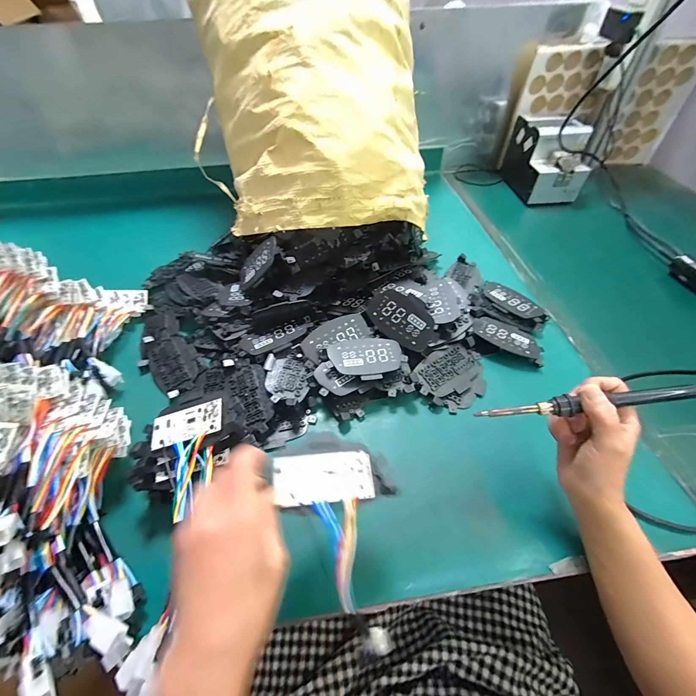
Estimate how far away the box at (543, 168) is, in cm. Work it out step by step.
Edges: (499, 167), (591, 168)
Actual span: about 22.6 cm
Apparent span = sqrt((591 - 499)^2 + (168 - 167)^2) = 92 px
Focal length: about 330 px
Depth = focal length * actual span / apparent span = 330 * 22.6 / 92 = 81.1 cm
